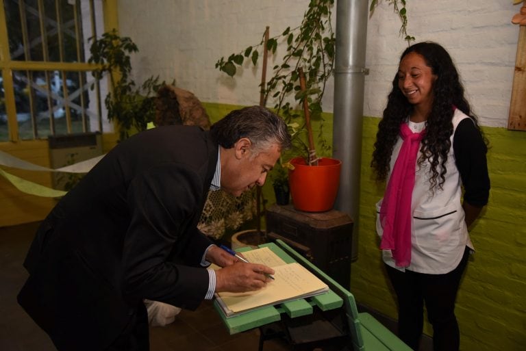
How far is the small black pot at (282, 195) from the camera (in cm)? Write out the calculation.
Edge pixels: (281, 185), (281, 205)
Real size ≈ 11.8 cm
Size in pixels = 205 − 185 = 20 px
Focal length ≈ 450 px
Depth = focal length × real size / size in pixels = 450 × 11.8 / 20 = 265.5 cm
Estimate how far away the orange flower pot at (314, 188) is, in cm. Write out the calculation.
Edge pixels: (320, 158), (320, 212)
Real size ≈ 28.6 cm
Size in pixels = 212 − 158 = 54 px
Depth = focal length × real size / size in pixels = 450 × 28.6 / 54 = 238.3 cm
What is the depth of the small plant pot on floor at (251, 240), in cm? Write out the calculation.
Edge pixels: (231, 241), (267, 237)
Real size ≈ 24.3 cm
Size in pixels = √((267 − 231)² + (241 − 237)²) = 36 px
Depth = focal length × real size / size in pixels = 450 × 24.3 / 36 = 303.8 cm
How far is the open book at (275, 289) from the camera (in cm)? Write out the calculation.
Edge pixels: (221, 308), (324, 283)
Real size ≈ 30.8 cm
Size in pixels = √((324 − 221)² + (308 − 283)²) = 106 px
Depth = focal length × real size / size in pixels = 450 × 30.8 / 106 = 130.8 cm
